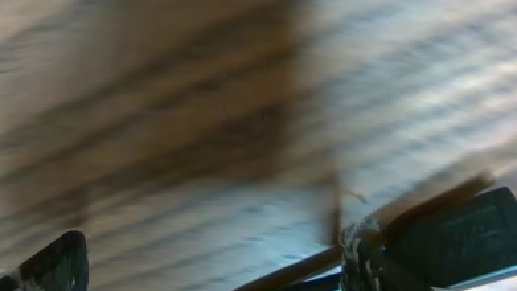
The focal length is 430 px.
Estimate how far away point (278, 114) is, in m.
0.097
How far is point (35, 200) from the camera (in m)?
0.105
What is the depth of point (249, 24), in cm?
9.2
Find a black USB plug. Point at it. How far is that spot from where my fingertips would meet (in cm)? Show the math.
Where the fingertips would meet: at (218, 258), depth ~ 9.5 cm
Black USB plug: at (489, 238), depth ~ 9.5 cm
Ahead = object depth - fingertip depth = 9.5 - 9.5 = 0.0 cm
Right of the fingertips ~ 6.1 cm
Down from the fingertips ~ -0.4 cm
Straight-line distance = sqrt(ahead**2 + right**2 + down**2) = sqrt(0.0**2 + 6.1**2 + (-0.4)**2) = 6.1 cm
